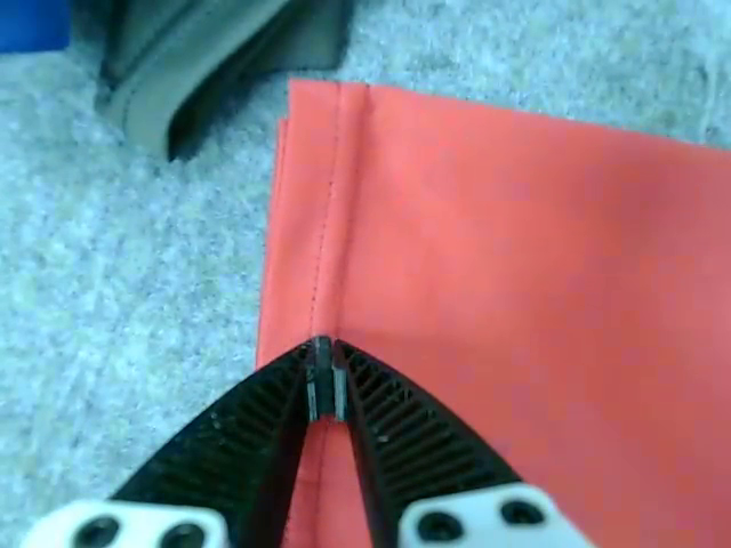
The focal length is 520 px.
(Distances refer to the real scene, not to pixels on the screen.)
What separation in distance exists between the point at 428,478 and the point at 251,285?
6.7 cm

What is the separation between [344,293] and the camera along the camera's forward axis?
5.04 inches

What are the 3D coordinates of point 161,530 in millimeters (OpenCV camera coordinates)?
(-26, 36, 71)

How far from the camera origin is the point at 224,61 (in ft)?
0.364

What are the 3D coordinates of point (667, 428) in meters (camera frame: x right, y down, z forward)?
(0.079, 0.041, 0.130)

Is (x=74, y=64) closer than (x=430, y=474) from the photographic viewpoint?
No

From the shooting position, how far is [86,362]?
0.428 ft

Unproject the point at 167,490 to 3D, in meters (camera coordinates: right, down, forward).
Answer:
(-0.029, 0.035, 0.081)

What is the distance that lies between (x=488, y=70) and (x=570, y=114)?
24 mm

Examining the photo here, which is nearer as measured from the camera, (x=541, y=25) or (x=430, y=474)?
(x=430, y=474)

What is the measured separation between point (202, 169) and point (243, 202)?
0.013m

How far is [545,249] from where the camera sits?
0.130 m

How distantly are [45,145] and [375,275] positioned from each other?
8.7 cm

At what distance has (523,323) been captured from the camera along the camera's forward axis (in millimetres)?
130

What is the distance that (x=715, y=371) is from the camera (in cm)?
13.1

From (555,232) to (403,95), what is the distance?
0.051 m

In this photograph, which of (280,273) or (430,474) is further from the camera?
(280,273)

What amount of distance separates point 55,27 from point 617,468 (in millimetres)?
159

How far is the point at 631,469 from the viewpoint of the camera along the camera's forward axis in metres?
0.129

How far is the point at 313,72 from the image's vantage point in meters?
0.129

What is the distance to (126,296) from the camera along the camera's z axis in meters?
0.130
